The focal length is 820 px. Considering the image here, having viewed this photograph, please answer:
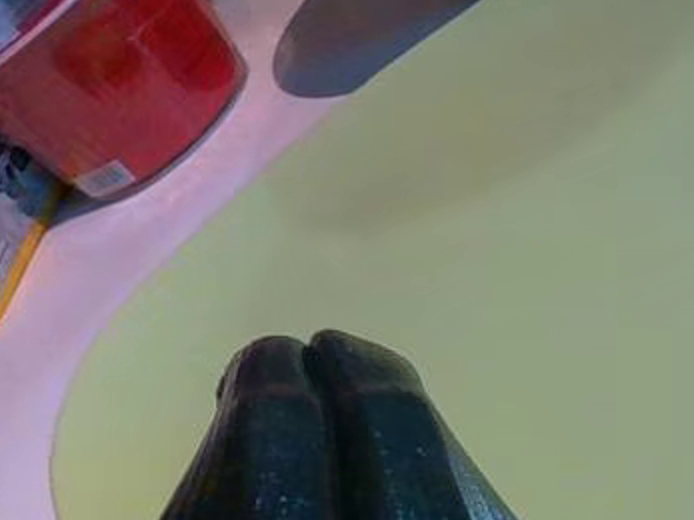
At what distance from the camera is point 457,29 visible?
26.0 centimetres

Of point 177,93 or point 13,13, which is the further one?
point 13,13

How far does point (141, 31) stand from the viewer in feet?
1.113

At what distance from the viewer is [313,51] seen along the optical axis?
0.373 meters

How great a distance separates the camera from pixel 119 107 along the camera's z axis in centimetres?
34.7

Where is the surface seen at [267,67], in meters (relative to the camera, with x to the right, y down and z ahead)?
(-0.039, -0.092, 0.392)

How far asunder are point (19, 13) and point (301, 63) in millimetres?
166

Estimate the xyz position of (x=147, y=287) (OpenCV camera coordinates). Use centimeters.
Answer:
(-6.5, 0.9, 25.5)

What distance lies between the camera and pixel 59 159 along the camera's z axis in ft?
1.193

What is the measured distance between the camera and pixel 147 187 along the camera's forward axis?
374 millimetres

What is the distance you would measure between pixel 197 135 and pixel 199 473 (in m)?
0.315

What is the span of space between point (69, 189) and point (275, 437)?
393 millimetres

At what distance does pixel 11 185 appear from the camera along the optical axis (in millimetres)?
394

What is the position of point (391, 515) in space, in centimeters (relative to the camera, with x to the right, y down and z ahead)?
(0.3, 2.0, 6.4)

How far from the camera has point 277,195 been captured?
26.3cm

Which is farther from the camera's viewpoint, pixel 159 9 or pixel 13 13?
pixel 13 13

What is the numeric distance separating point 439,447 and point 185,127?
0.313 metres

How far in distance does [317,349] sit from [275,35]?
0.347 meters

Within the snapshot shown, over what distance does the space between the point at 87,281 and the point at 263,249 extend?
0.124 meters

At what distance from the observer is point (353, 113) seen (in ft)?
0.866
